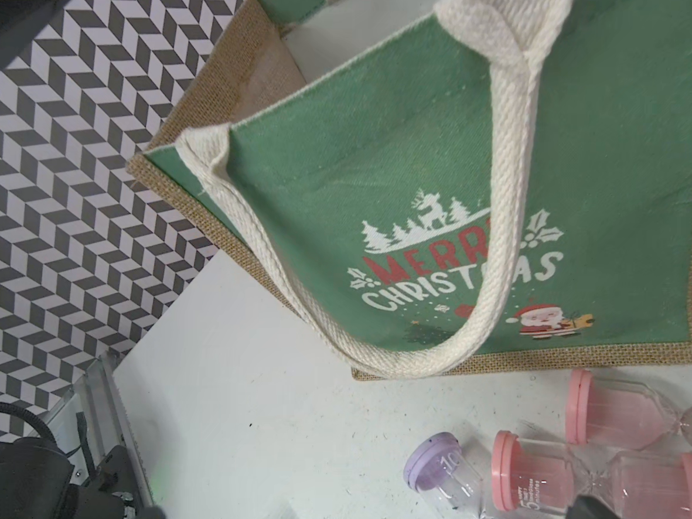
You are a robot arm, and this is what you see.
I need to know which of pixel (416, 420) and pixel (406, 482) is farther from the camera. Tell me briefly.
Answer:
I'd go with pixel (416, 420).
Is it pixel (473, 109) or pixel (79, 414) that's closer to the camera? Tell me briefly.
Answer:
Closer: pixel (473, 109)
How far back from the lens is pixel (142, 444), in meters? Tell me briefly.
Answer:
It's roughly 0.44m from the lens.
Please determine how far apart pixel (79, 414) and pixel (406, 482) are. Report lengths in meters. Tell me briefly.
Answer:
Best guess: 0.48m.
distance camera pixel (2, 287)
Report lengths in meters. Tell me briefly.
Answer:
The camera is 0.52m from pixel (2, 287).
Range to pixel (49, 13), in meters? Tell me briefly.
Answer:
Its depth is about 0.16m.
I'd like to know the distance between pixel (473, 109) and pixel (49, 13). Report lengths in meters. Tell me briefly.
Answer:
My estimate is 0.17m.
